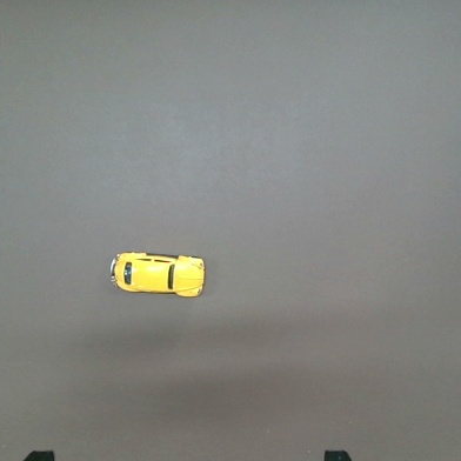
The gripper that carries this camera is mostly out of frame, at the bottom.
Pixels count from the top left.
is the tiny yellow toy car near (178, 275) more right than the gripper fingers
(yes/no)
no
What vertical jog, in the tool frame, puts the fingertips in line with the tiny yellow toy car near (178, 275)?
It's 4.4 centimeters up.
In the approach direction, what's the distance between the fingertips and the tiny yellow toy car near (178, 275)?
Something like 36.8 centimeters.
